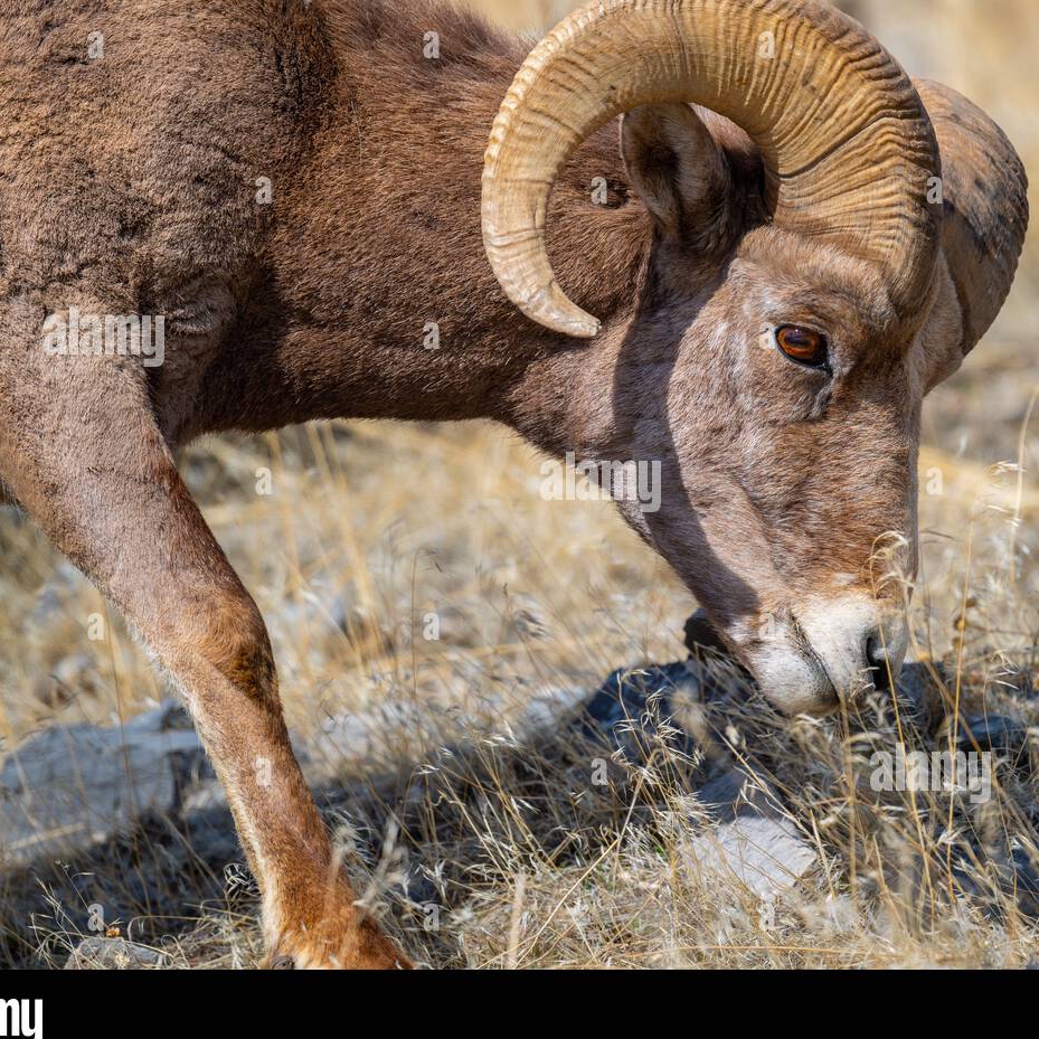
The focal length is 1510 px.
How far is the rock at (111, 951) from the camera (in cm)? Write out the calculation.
Endpoints: (68, 958), (169, 958)
Actual size ~ 27.3 cm
Apparent size = 169 - 68 = 101 px
Distance from the camera = focal length * actual size / apparent size = 1510 * 27.3 / 101 = 408.1 cm
